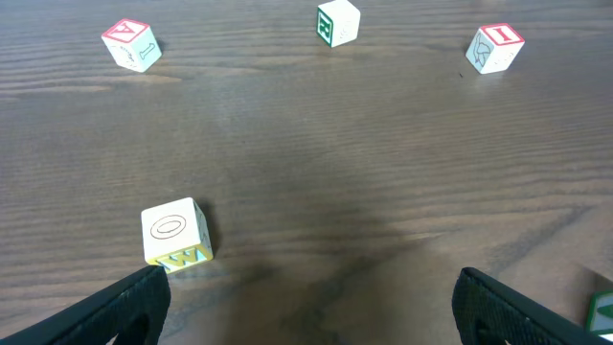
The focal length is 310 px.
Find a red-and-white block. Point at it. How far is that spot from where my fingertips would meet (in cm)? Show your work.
Where the fingertips would meet: at (305, 283), depth ≈ 9.5 cm
Red-and-white block: at (128, 38), depth ≈ 26.1 cm
Ahead = object depth - fingertip depth = 26.1 - 9.5 = 16.6 cm
Right of the fingertips ≈ -15.2 cm
Down from the fingertips ≈ -14.8 cm
Total distance = sqrt(ahead^2 + right^2 + down^2) = sqrt(16.6^2 + (-15.2)^2 + (-14.8)^2) = 26.9 cm
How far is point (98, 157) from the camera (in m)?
0.232
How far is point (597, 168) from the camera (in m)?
0.234
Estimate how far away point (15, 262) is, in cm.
18.9
